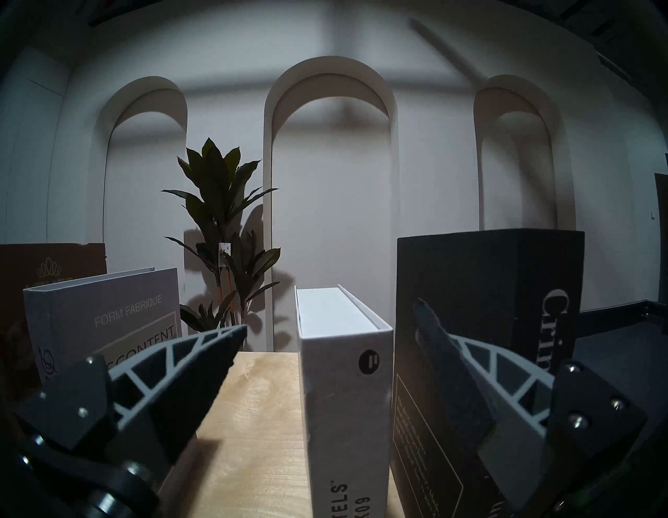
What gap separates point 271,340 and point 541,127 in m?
2.516

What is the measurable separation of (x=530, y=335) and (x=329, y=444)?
0.108m

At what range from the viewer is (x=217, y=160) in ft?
3.728

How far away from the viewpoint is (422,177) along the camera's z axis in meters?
1.459

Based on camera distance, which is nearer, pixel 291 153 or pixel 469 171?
pixel 469 171

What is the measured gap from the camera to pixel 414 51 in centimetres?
142.2

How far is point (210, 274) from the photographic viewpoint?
147.1cm

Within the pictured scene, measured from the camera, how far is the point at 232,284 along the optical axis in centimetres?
141.4

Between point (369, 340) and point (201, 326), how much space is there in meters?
1.349

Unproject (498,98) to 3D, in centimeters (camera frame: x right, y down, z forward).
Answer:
(123.5, -119.3, 161.8)

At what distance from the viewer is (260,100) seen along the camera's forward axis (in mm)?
1432

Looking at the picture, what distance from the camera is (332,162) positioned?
1639mm

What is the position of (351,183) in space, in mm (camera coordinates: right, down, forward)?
(136, -504, 1644)

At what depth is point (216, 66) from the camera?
55.80 inches

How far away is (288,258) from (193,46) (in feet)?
5.174

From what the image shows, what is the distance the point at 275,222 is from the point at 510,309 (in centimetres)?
164.7

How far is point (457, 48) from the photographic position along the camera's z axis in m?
1.420

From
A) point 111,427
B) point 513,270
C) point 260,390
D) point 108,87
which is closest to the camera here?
point 111,427

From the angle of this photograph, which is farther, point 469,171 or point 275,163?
point 275,163

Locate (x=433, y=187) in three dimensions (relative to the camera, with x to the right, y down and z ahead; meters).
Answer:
(0.610, -0.430, 1.461)

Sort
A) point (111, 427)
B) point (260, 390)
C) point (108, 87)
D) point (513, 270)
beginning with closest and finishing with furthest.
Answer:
point (111, 427) → point (513, 270) → point (260, 390) → point (108, 87)

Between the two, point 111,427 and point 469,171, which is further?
point 469,171

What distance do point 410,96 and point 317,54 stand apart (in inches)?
24.81
